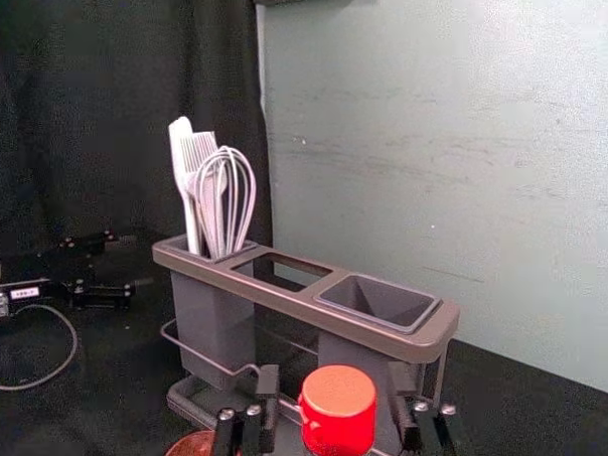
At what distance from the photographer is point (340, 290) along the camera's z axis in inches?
10.31

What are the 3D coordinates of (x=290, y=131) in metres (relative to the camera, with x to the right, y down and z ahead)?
(-0.032, -0.226, 0.931)

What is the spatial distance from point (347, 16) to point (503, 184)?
1.432 ft

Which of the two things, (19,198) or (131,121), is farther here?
(131,121)

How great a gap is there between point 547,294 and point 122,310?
0.686 m

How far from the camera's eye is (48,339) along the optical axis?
1.530 feet

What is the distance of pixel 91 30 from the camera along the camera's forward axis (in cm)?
73.3

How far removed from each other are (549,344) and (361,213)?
430 millimetres

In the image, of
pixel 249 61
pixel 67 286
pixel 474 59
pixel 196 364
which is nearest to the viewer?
pixel 196 364

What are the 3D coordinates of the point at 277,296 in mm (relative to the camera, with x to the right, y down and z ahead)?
(-17, 43, 247)

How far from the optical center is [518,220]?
2.228ft

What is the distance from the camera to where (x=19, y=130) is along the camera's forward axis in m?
0.694

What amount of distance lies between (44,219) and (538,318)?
3.077ft

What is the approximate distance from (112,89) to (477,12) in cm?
67.8

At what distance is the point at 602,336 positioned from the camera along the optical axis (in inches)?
25.39

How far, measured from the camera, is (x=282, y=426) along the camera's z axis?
1.109 feet

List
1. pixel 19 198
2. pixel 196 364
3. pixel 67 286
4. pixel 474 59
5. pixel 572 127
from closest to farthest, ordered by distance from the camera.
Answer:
pixel 196 364 → pixel 67 286 → pixel 572 127 → pixel 474 59 → pixel 19 198

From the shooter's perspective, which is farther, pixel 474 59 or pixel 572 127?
pixel 474 59

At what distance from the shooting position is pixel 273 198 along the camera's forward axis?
3.349 feet

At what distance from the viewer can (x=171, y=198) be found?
924 mm

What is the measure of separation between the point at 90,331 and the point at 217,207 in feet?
0.961

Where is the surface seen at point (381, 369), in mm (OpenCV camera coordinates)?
(44, 81, 224)

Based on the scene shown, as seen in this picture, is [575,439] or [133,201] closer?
[575,439]
